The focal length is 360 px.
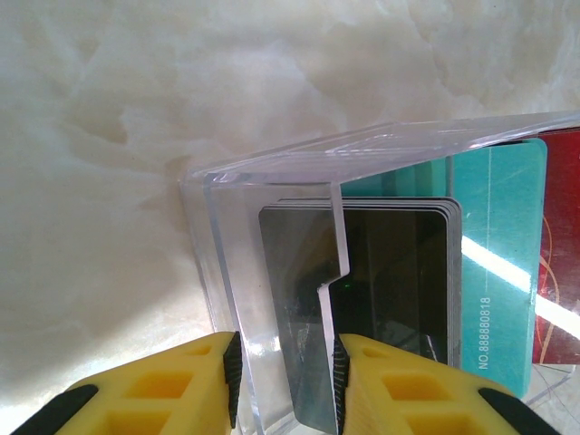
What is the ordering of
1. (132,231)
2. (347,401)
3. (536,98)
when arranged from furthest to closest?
(536,98) → (132,231) → (347,401)

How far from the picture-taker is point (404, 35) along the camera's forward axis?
5.69 inches

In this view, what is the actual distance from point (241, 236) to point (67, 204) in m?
0.049

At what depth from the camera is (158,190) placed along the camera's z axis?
0.099 m

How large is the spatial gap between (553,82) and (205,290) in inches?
10.19

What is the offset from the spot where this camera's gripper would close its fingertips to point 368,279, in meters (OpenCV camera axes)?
(0.022, -0.018, 0.003)

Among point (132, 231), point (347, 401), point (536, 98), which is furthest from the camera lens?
point (536, 98)

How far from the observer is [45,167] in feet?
0.275

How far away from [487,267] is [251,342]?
0.079 metres

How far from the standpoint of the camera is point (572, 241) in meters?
0.103

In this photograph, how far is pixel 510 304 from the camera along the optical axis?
0.351 feet

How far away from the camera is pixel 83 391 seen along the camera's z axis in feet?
0.201

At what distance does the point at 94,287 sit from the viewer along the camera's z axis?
94 millimetres

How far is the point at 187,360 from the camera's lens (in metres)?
0.073

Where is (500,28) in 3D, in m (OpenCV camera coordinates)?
(0.113, -0.101, 0.185)

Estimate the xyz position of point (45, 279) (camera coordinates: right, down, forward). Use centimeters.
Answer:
(-5.9, 1.5, 8.7)

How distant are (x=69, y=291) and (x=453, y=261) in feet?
0.320

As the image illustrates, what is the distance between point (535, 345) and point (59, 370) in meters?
0.143

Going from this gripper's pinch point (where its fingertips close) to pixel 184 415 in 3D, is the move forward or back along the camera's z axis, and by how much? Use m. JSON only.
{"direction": "back", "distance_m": 0.039}

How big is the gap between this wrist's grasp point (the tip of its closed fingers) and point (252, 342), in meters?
0.033

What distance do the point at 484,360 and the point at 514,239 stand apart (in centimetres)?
4.1

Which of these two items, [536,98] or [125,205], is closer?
[125,205]

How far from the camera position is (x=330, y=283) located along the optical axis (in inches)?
3.83

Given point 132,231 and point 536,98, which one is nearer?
point 132,231

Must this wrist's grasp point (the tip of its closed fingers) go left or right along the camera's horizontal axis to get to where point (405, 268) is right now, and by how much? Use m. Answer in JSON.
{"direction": "right", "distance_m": 0.030}

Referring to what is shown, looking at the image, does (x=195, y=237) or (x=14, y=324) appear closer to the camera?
(x=14, y=324)

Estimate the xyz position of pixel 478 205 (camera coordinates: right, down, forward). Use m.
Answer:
(0.054, -0.004, 0.099)
